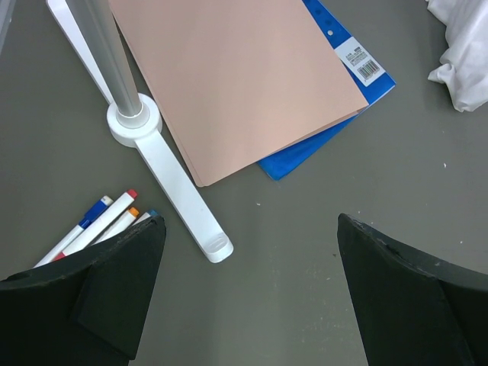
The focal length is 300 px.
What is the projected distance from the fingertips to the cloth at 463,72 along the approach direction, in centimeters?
Measured along the approach axis, the fingertips are short of the cloth at 463,72 by 30.6 centimeters.

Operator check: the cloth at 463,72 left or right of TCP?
In the photo, the cloth at 463,72 is found to the right of the gripper.

